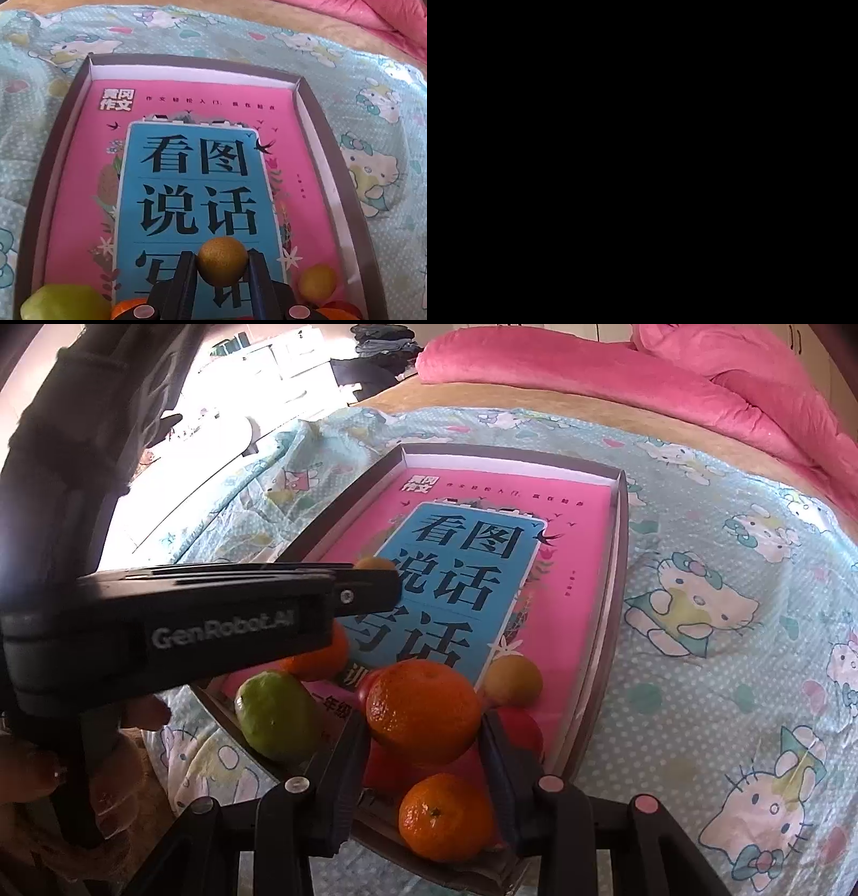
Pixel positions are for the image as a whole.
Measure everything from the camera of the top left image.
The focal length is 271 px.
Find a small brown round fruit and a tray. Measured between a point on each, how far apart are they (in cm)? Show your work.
Small brown round fruit: at (223, 261), depth: about 11.5 cm
Tray: at (336, 171), depth: about 21.4 cm
Difference across the image: about 10.5 cm
Depth difference = 21.4 - 11.5 = 9.9 cm
Total distance = sqrt(difference across the image^2 + depth difference^2) = sqrt(10.5^2 + 9.9^2) = 14.4 cm
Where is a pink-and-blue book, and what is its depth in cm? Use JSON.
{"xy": [195, 171], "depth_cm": 20.5}
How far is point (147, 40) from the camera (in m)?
0.298
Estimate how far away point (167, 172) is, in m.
0.199
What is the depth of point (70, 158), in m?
0.185
